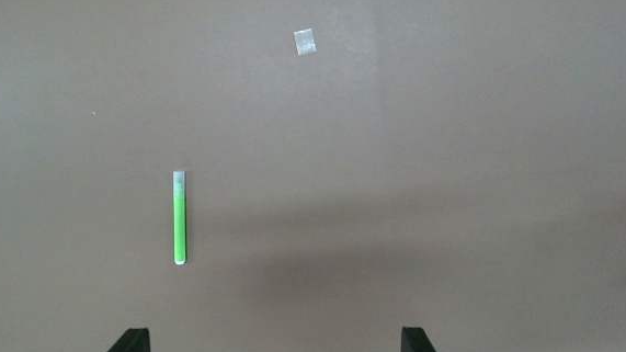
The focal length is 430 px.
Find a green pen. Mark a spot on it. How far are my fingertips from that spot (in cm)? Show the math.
Where the fingertips would meet: at (277, 336), depth ~ 16.4 cm
Green pen: at (179, 217), depth ~ 59.1 cm
Ahead = object depth - fingertip depth = 59.1 - 16.4 = 42.7 cm
Right of the fingertips ~ -16.3 cm
Down from the fingertips ~ -0.4 cm
Straight-line distance = sqrt(ahead**2 + right**2 + down**2) = sqrt(42.7**2 + (-16.3)**2 + (-0.4)**2) = 45.7 cm
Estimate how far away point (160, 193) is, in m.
0.592
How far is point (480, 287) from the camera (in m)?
0.585
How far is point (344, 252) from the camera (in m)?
0.589
